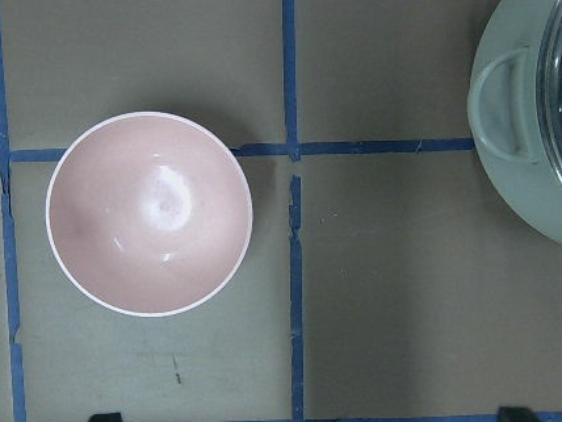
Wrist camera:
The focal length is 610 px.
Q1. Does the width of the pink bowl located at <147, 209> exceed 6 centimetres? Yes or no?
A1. yes

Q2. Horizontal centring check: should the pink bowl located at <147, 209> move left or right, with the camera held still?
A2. right

